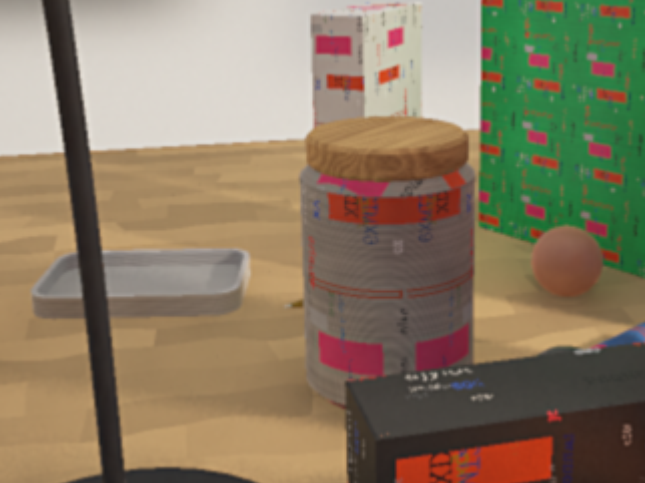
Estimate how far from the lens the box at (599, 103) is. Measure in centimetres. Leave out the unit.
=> 64.0
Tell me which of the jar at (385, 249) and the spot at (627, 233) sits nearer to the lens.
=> jar at (385, 249)
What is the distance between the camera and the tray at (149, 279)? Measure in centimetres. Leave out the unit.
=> 66.3
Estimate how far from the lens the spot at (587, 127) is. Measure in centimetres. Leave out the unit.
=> 65.3
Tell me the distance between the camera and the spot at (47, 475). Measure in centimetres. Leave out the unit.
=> 44.8
